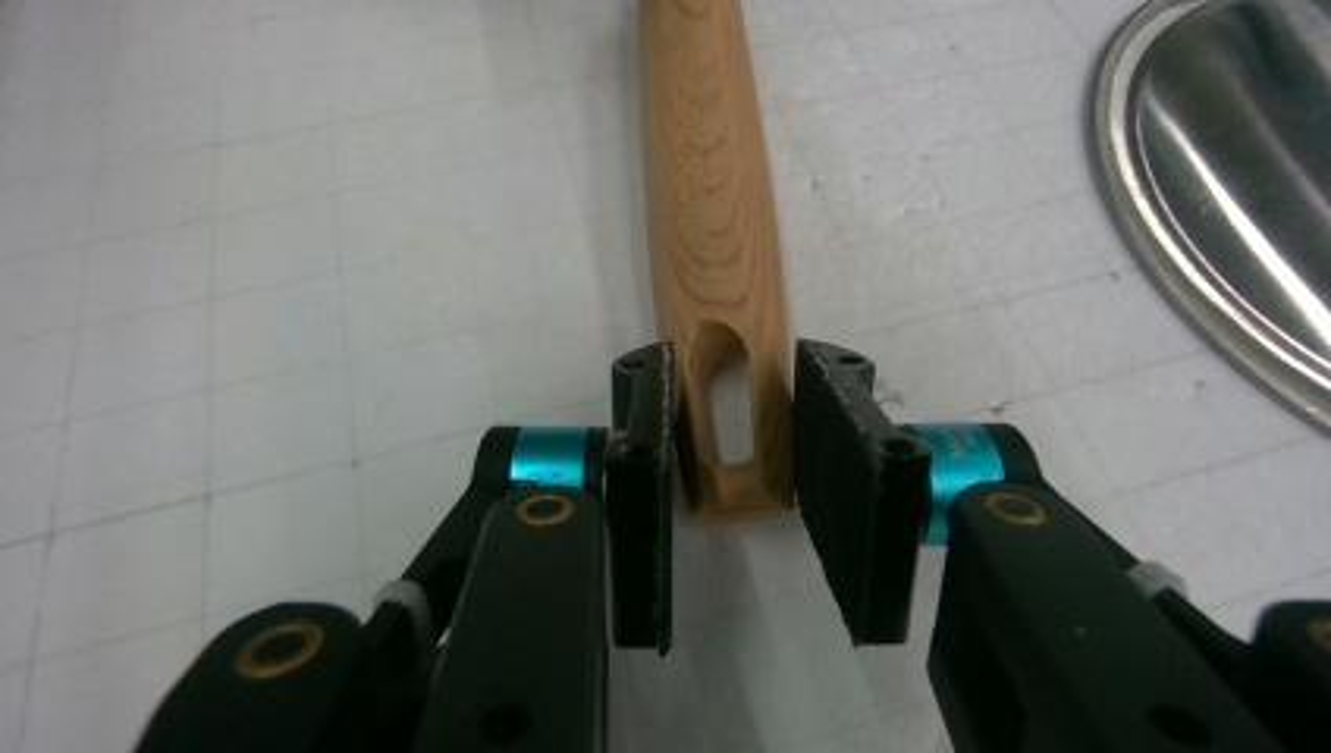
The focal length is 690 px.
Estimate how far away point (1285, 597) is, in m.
0.105
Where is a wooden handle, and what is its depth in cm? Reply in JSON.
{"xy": [717, 287], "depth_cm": 10.2}
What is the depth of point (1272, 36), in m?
0.155
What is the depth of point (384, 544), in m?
0.108
